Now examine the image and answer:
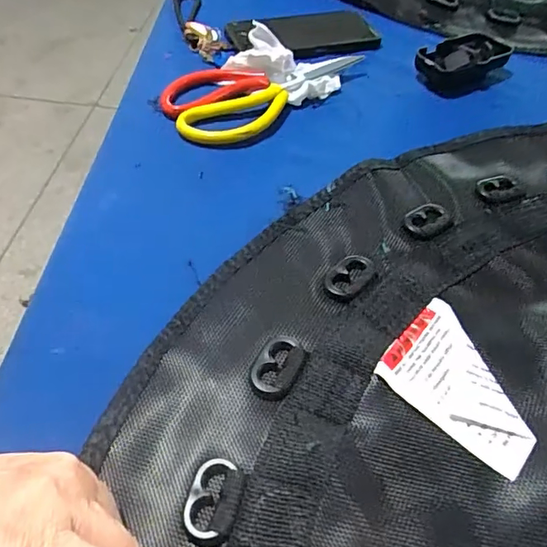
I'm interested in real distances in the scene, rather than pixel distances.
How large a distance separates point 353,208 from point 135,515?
0.26 m

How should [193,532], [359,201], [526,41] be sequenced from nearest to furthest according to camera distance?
[193,532] < [359,201] < [526,41]

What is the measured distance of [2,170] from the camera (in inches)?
58.57

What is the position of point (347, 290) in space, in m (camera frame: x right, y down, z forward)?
(0.049, 0.011, 0.337)

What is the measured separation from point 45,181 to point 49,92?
0.51m

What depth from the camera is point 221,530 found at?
243 millimetres

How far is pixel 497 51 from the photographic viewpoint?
54.9 cm

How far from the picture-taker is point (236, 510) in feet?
0.82

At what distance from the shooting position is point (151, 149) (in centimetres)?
44.2

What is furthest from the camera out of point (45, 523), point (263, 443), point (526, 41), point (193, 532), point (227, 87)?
point (526, 41)

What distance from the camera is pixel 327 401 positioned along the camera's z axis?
0.947 feet

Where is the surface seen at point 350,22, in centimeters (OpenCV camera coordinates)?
(9.0, -29.3, 59.7)

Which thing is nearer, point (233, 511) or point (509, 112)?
point (233, 511)

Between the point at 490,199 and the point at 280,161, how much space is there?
0.17 m

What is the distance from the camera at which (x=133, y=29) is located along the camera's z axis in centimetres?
216.7

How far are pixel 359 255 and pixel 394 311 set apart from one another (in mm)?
48

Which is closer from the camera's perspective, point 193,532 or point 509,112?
point 193,532

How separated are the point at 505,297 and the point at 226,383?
199 mm

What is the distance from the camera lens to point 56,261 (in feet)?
1.16

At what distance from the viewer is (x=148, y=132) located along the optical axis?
1.492 feet

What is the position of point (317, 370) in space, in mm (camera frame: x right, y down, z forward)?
(26, 57, 300)

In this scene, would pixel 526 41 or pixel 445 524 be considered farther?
pixel 526 41

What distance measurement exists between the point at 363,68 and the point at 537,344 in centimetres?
34.7
